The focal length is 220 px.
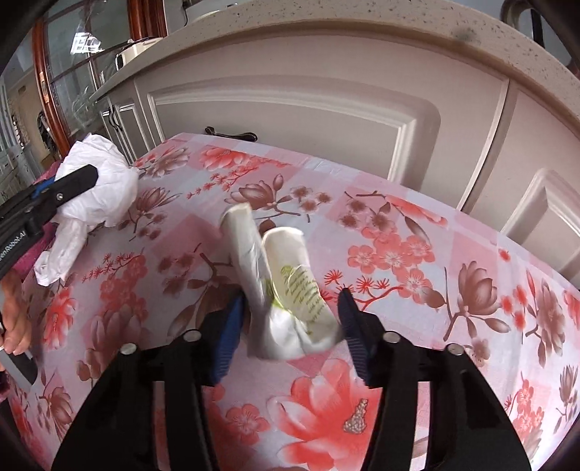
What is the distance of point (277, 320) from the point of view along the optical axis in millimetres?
102

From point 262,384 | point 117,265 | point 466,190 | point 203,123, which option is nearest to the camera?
point 262,384

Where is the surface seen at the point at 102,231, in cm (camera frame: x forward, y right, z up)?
(20.0, -23.2, 1.0)

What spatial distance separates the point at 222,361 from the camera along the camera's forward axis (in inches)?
2.90

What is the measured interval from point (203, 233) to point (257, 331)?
0.368 ft

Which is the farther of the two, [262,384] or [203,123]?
[203,123]

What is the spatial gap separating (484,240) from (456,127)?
0.115m

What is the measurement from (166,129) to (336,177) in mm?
485

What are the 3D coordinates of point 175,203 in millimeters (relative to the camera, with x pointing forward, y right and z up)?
(217, -125, 40)

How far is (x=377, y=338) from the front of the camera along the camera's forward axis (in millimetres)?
78

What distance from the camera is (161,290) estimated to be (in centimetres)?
15.0

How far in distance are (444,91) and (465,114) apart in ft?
0.098

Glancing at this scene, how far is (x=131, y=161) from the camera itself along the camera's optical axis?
2.654ft

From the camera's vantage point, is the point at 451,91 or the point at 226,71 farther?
the point at 226,71

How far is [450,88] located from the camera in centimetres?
12.9

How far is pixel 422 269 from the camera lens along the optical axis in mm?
150

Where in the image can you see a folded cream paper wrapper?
(286, 290)
